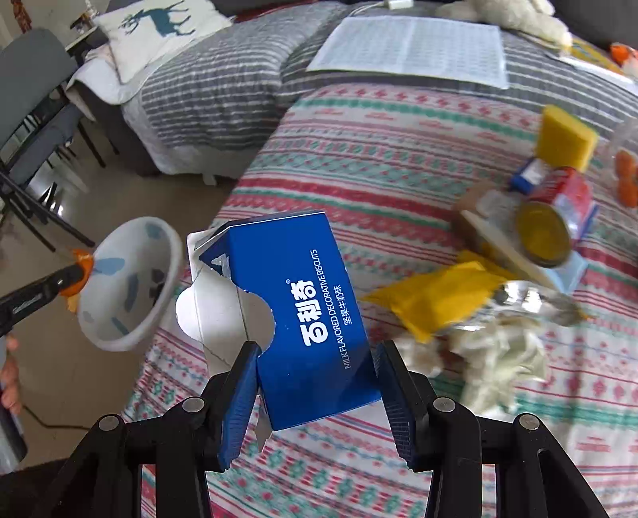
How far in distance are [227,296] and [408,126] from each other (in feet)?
1.001

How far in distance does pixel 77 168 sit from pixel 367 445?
7.413 ft

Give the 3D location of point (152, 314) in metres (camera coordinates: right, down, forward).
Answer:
(-0.179, 0.047, 0.279)

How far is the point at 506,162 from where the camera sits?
0.265m

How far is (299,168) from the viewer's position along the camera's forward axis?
0.317 metres

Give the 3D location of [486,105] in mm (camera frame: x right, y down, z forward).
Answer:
(218, -217, 303)

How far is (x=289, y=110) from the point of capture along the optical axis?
382 mm

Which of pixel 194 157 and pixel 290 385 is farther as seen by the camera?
pixel 194 157

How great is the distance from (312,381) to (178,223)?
2.883 ft

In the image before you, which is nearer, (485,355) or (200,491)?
(200,491)

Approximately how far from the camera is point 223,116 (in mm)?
551

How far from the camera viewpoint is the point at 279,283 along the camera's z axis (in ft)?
0.359

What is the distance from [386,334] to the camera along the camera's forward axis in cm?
21.2

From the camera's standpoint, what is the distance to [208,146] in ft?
2.173

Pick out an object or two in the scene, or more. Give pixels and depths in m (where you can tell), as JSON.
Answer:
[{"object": "tin can", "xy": [550, 227], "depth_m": 0.149}, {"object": "yellow sponge", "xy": [566, 138]}, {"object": "patterned tablecloth", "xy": [399, 159], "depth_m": 0.294}, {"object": "torn blue biscuit box", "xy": [303, 315], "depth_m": 0.107}, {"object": "yellow wrapper", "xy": [435, 299], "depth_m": 0.156}]

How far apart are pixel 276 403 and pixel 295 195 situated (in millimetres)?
237

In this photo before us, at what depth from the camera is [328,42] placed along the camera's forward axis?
0.394 meters

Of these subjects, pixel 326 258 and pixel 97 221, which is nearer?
pixel 326 258
